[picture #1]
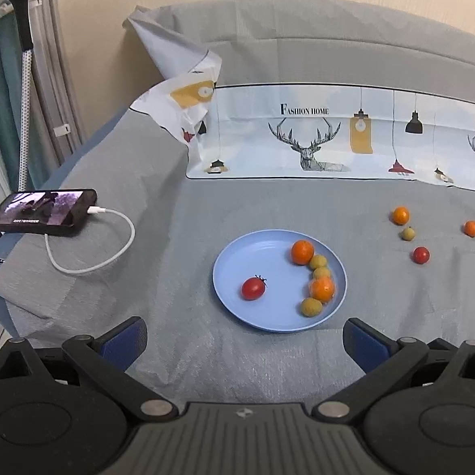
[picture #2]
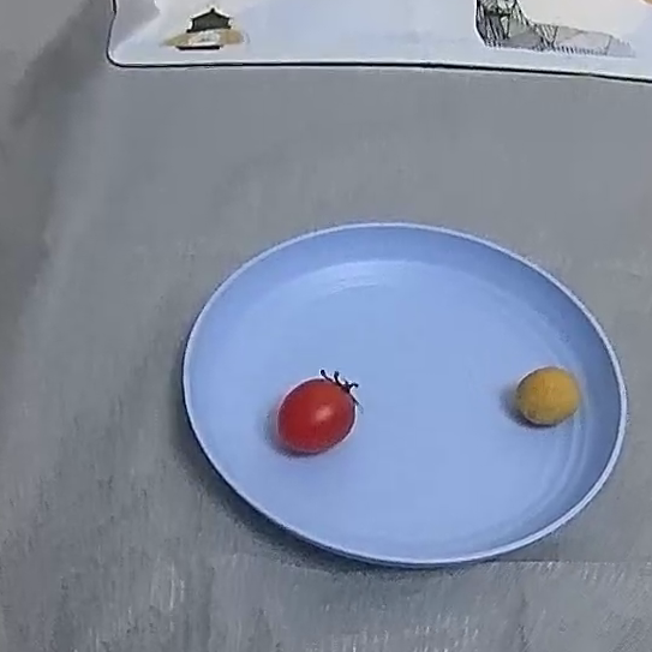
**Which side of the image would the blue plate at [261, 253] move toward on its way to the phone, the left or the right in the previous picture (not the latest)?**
Left.

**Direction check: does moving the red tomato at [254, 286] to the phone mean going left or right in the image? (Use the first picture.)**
Left.

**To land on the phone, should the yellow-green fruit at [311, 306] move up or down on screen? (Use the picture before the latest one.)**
Up.

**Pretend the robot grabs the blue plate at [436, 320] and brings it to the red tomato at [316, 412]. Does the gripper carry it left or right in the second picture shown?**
Left.

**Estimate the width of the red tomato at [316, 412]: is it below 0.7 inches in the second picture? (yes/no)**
No.

